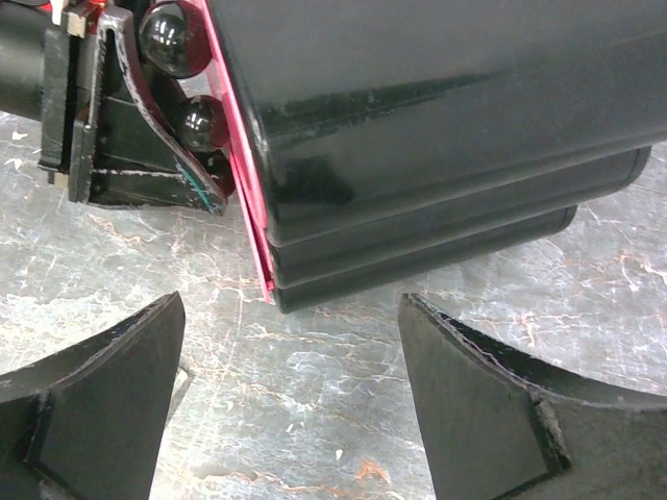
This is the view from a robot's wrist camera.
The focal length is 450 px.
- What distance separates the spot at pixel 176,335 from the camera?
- 0.135 m
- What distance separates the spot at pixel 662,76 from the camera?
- 0.177 m
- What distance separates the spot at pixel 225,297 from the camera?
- 0.300 m
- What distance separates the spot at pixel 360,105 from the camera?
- 0.144 m
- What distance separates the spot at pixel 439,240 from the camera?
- 0.217 m
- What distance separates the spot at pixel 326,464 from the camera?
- 0.270 m
